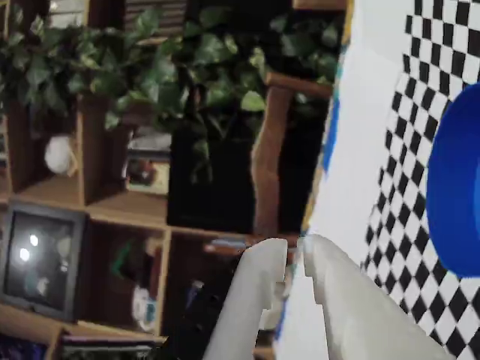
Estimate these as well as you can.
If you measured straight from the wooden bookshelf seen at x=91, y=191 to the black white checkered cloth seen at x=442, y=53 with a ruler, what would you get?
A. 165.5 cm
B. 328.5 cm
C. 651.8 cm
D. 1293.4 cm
A
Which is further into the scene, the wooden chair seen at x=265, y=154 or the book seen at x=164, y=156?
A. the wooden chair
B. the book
B
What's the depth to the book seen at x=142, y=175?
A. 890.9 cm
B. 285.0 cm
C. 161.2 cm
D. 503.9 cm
C
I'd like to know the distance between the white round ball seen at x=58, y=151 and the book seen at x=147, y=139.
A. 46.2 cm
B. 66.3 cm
A
